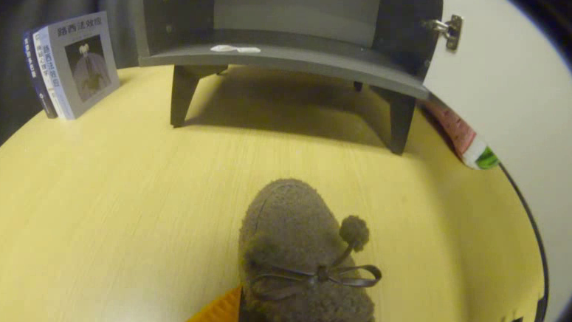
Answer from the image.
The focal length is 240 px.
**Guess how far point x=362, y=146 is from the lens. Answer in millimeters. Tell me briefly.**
The range from the camera to point x=362, y=146 is 327 millimeters.

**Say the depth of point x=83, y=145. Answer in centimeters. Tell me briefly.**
The distance between the lens and point x=83, y=145 is 28.1 centimeters.

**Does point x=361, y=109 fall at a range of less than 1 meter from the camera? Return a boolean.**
True

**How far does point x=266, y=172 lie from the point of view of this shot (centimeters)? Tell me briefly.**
In this image, the depth of point x=266, y=172 is roughly 26.6 centimeters.

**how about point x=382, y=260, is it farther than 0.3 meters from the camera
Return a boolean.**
False

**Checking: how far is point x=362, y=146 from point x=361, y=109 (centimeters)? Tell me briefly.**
Measured point to point, point x=362, y=146 and point x=361, y=109 are 12.6 centimeters apart.

